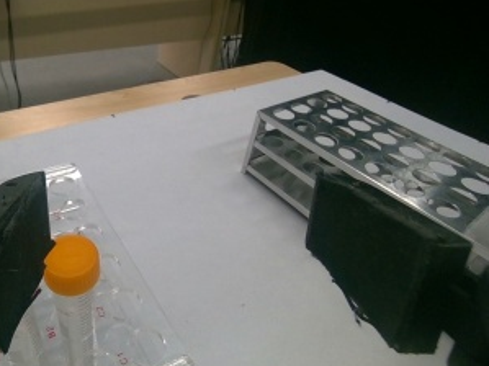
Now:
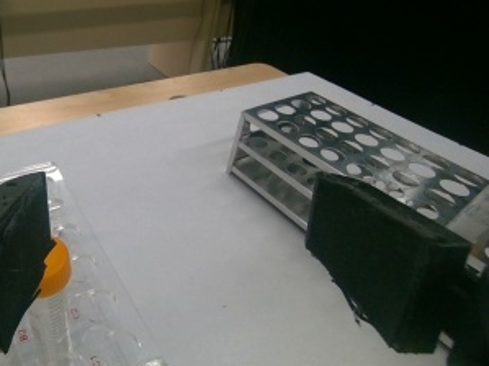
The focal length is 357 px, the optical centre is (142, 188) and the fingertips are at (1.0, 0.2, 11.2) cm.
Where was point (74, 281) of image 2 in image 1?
[100, 280]
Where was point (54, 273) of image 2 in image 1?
[84, 272]
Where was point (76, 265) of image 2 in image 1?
[102, 264]
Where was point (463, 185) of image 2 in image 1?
[485, 183]
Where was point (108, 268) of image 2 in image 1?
[131, 267]
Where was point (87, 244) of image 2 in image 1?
[109, 243]
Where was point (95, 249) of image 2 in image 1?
[117, 248]
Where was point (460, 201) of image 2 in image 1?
[483, 200]
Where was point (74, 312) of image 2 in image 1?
[100, 311]
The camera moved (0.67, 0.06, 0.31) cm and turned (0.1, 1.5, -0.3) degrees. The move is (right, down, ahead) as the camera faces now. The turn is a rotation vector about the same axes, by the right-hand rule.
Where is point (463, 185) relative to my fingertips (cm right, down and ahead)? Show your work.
Match in image 1: (485, 183)
Lens distortion: small
With the camera's turn undone = (485, 183) rotated by (-0.1, -1.5, 0.3) degrees = (467, 185)
Parallax in x = 467 - 463 = 4 px, too small to triangulate
Estimated depth ~ 25.9 cm
Right of the camera ~ 23.6 cm
Down from the camera ~ -0.2 cm
From the fingertips = (right, down, depth) - fingertips = (23.6, -0.2, 25.9) - (1.0, 0.2, 11.2) = (22.6, -0.4, 14.7) cm
Between the fingers? no
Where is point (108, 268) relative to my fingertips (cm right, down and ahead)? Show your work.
Match in image 1: (131, 267)
Lens distortion: small
With the camera's turn undone = (131, 267) rotated by (-0.1, -1.5, 0.3) degrees = (121, 268)
Parallax in x = 121 - 108 = 13 px
Pixels from centre = 121 - 142 = -21 px
Depth = (focal length * move right - pixels from centre * move ahead) / parallax = (357 * 0.67 - (-21) * 0.31) / 13 = (239.19 - (-6.51)) / 13 = 245.7 / 13 = 18.9 cm
Right of the camera = (x - centre x) * depth / focal length = (108 - 142) * 18.9 / 357 = -1.8 cm
Down from the camera = (y - centre y) * depth / focal length = (268 - 188) * 18.9 / 357 = 4.2 cm
From the fingertips = (right, down, depth) - fingertips = (-1.8, 4.2, 18.9) - (1.0, 0.2, 11.2) = (-2.8, 4.0, 7.7) cm
Between the fingers? no
